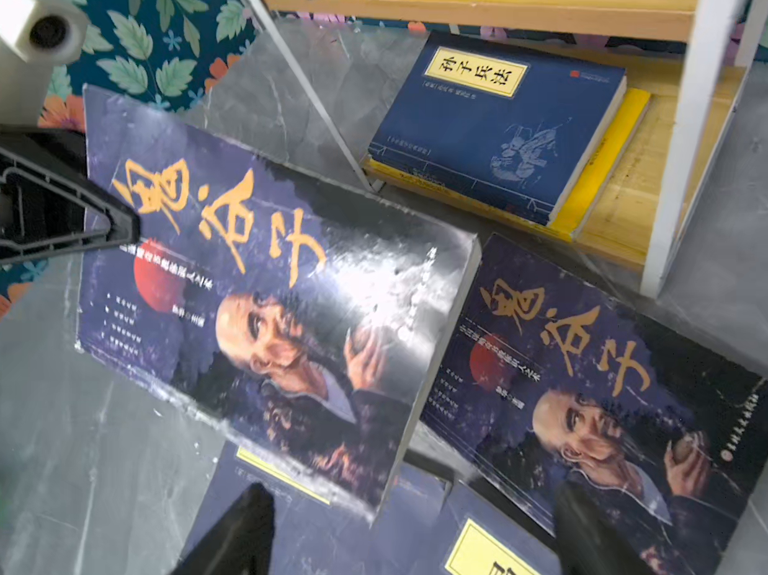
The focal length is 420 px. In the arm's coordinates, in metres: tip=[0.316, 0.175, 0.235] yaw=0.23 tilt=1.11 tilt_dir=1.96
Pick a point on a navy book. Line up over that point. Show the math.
Navy book: at (497, 120)
Spot straight below the gripper: (507, 553)
Gap right in the picture ≈ 0.042 m, after correcting for the viewing angle (in raw pixels, the point is left of the landing spot)
Gap up in the picture ≈ 0.280 m
Picture right, in the arm's axes = (cos(yaw), sin(yaw)) = (cos(0.23), sin(0.23)) = (0.974, 0.228)
Picture up, in the arm's axes = (-sin(yaw), cos(yaw)) = (-0.228, 0.974)
Move = gap right · picture right + gap up · picture up = 0.042 · (0.974, 0.228) + 0.280 · (-0.228, 0.974) = (-0.023, 0.282) m
Target = tip + move = (0.316, 0.175) + (-0.023, 0.282) = (0.293, 0.457) m
Distance to move = √((-0.023)² + 0.282²) = 0.283 m
Lined up before moving (within 0.02 m)? 0.283 ≥ 0.02, so no
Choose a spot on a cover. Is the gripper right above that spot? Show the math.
Cover: at (579, 394)
Spot straight below the gripper: (507, 553)
Gap right in the picture ≈ 0.062 m
Gap up in the picture ≈ 0.081 m
Picture right, in the arm's axes = (cos(yaw), sin(yaw)) = (cos(0.23), sin(0.23)) = (0.974, 0.228)
Picture up, in the arm's axes = (-sin(yaw), cos(yaw)) = (-0.228, 0.974)
Move = gap right · picture right + gap up · picture up = 0.062 · (0.974, 0.228) + 0.081 · (-0.228, 0.974) = (0.042, 0.093) m
Target = tip + move = (0.316, 0.175) + (0.042, 0.093) = (0.358, 0.268) m
Distance to move = √(0.042² + 0.093²) = 0.102 m
Lined up (within 0.02 m)? 0.102 ≥ 0.02, so no
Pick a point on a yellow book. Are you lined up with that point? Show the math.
Yellow book: at (592, 182)
Spot straight below the gripper: (507, 553)
Gap right in the picture ≈ 0.102 m
Gap up in the picture ≈ 0.217 m
Picture right, in the arm's axes = (cos(yaw), sin(yaw)) = (cos(0.23), sin(0.23)) = (0.974, 0.228)
Picture up, in the arm's axes = (-sin(yaw), cos(yaw)) = (-0.228, 0.974)
Move = gap right · picture right + gap up · picture up = 0.102 · (0.974, 0.228) + 0.217 · (-0.228, 0.974) = (0.050, 0.235) m
Target = tip + move = (0.316, 0.175) + (0.050, 0.235) = (0.366, 0.410) m
Distance to move = √(0.050² + 0.235²) = 0.240 m
Lined up (within 0.02 m)? 0.240 ≥ 0.02, so no
